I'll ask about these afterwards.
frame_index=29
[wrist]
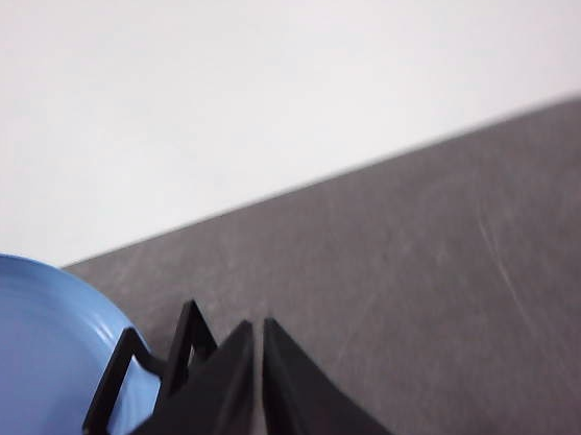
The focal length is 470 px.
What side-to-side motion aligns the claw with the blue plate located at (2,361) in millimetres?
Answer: 178 mm to the left
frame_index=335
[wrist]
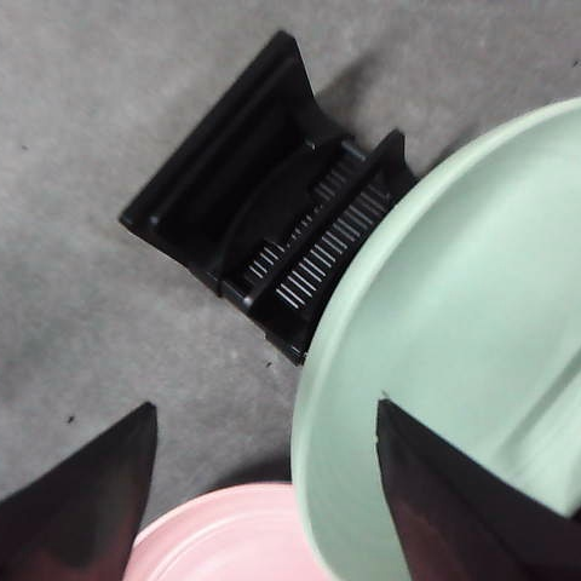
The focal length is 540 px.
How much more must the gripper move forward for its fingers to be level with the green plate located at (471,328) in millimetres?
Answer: 84 mm
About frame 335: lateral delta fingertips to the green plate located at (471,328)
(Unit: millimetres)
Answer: 78 mm to the right
